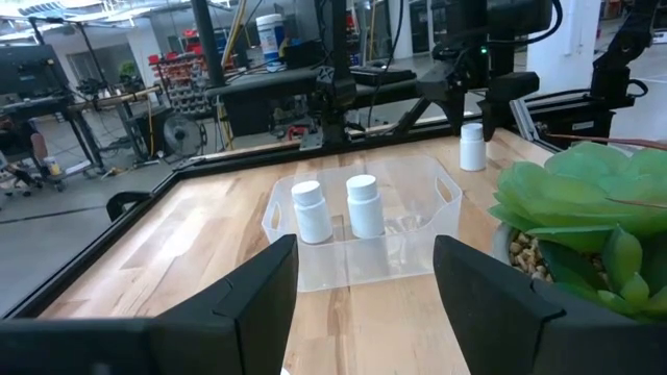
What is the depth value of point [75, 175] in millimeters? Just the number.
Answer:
3784
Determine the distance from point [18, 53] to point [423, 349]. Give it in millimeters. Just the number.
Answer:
4581
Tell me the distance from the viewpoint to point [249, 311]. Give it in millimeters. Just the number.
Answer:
63
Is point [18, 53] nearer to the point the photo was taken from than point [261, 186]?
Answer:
No.
